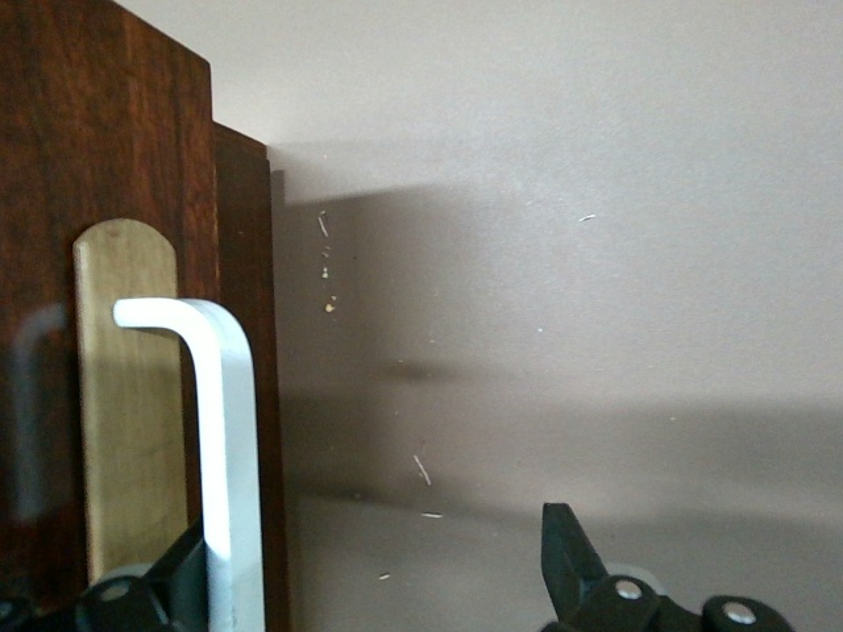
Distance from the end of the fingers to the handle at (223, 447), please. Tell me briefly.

Right now, the handle at (223, 447) is 6.5 cm from the gripper tips.

